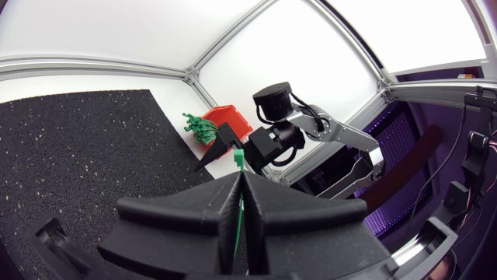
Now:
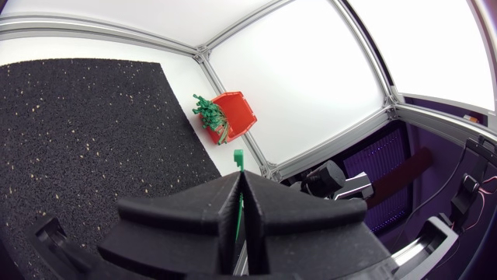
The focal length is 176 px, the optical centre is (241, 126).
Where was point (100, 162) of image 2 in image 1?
[98, 181]
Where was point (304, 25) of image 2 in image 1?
[282, 28]
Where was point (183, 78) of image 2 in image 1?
[175, 100]
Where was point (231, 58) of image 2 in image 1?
[220, 75]
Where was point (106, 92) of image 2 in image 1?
[100, 120]
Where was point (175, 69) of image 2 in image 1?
[166, 93]
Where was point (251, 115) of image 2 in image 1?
[246, 126]
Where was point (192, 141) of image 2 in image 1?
[187, 158]
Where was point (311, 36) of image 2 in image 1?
[291, 38]
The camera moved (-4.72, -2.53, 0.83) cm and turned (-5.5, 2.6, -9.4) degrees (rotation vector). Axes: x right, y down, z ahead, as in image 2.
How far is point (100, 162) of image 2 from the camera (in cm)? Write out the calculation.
Match in image 1: (98, 181)
Lens distortion: too large to triangulate
Depth by eye ~ 21.3 cm
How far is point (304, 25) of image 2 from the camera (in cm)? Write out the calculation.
Match in image 1: (282, 28)
Lens distortion: too large to triangulate
Depth by eye ~ 69.8 cm
